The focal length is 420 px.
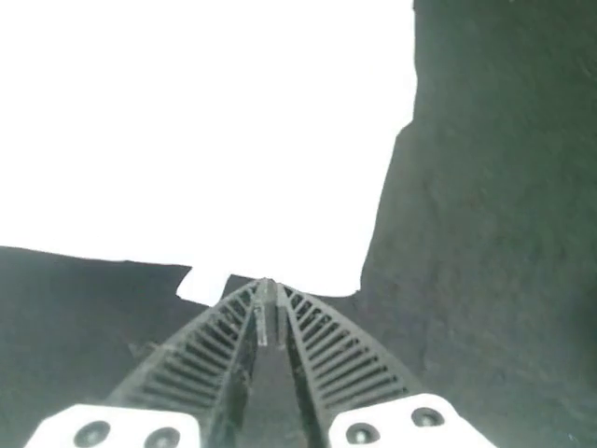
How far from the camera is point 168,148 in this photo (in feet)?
0.599

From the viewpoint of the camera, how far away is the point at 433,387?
0.195m

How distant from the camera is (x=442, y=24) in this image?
18.8 centimetres

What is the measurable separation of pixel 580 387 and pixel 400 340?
0.290ft

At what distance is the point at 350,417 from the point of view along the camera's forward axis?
0.253 feet

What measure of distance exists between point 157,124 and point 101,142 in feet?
0.084

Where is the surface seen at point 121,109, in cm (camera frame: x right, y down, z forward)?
(-8.2, -5.0, 18.4)

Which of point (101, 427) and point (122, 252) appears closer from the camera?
point (101, 427)

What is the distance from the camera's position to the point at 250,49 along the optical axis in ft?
0.610

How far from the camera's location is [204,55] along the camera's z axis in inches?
7.29

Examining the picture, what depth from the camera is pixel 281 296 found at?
0.122 meters

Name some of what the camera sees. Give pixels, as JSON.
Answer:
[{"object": "white shirt", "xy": [205, 130]}]

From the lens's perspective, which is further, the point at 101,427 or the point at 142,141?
the point at 142,141

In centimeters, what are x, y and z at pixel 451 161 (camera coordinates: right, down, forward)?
(6.3, -2.8, 18.8)

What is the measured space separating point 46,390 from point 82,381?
18 mm

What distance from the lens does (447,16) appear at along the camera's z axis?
0.617ft

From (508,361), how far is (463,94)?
124 mm
